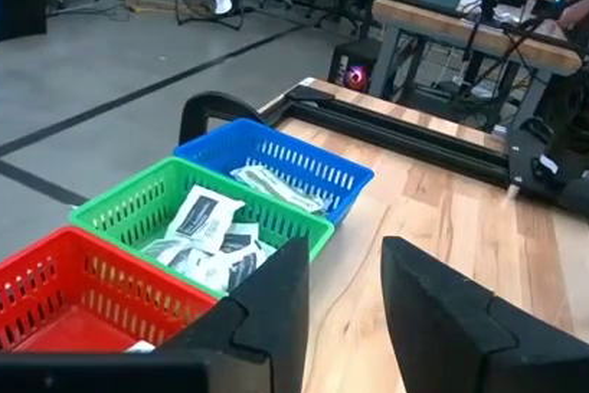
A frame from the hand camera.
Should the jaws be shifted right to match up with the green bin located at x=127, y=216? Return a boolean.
false
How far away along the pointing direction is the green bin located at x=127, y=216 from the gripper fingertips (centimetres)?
22.3 cm
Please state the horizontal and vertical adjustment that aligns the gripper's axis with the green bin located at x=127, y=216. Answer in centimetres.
left by 14.5 cm and down by 9.0 cm
